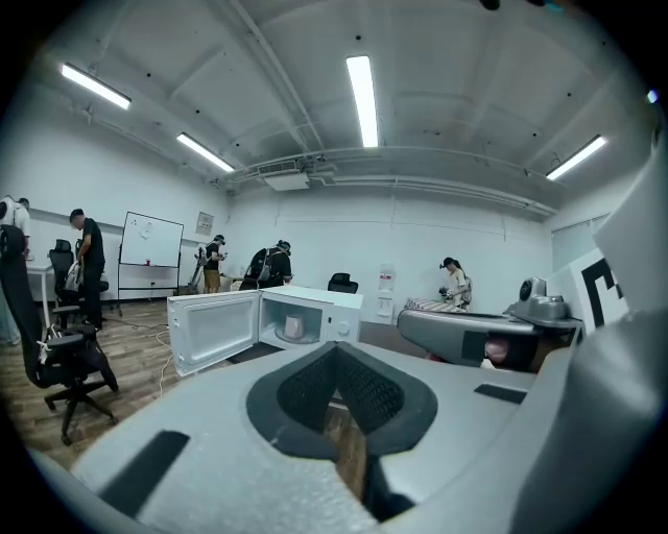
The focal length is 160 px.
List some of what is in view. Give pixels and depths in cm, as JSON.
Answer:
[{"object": "cup", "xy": [294, 328], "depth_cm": 64.3}]

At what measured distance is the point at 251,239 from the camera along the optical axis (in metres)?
3.637

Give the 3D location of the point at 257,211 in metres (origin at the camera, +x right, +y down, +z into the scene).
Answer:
(-1.946, -1.369, 3.662)

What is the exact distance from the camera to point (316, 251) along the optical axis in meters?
3.200

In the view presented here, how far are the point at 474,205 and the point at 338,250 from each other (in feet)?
9.887

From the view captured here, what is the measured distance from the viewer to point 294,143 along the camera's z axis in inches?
99.83

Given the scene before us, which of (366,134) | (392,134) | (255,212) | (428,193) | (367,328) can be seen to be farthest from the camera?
(255,212)

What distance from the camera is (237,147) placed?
8.208 feet

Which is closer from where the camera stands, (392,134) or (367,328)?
(367,328)

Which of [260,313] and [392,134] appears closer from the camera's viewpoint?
[260,313]

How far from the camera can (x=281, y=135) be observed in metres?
2.300

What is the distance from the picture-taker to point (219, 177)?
3.098 meters

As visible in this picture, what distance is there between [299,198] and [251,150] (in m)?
1.490

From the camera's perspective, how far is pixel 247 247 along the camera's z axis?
3.639m

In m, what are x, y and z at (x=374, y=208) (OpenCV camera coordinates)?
(0.803, -1.138, 2.991)

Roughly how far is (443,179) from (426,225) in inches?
35.28

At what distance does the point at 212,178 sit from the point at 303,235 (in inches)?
106.98

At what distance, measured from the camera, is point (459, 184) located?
6.810 feet
